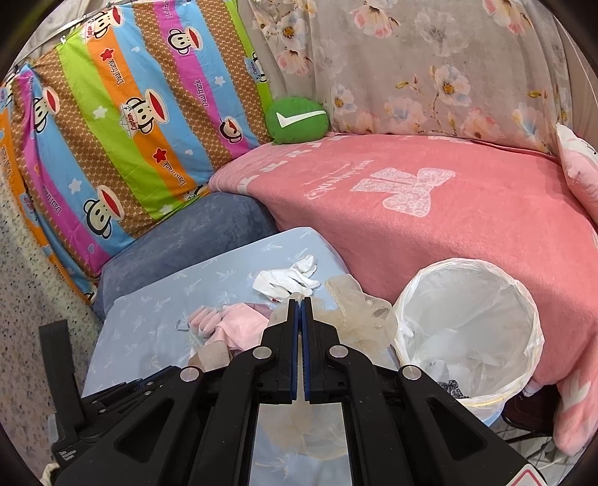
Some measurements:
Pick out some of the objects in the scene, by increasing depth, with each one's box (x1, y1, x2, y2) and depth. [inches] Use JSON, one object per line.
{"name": "pink cloth", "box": [189, 303, 268, 351], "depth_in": 12.1}
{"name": "white glove", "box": [252, 255, 320, 302], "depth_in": 15.6}
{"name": "blue-gray cushion", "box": [93, 193, 278, 321], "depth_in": 30.5}
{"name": "green round pillow", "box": [265, 97, 329, 144], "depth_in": 44.0}

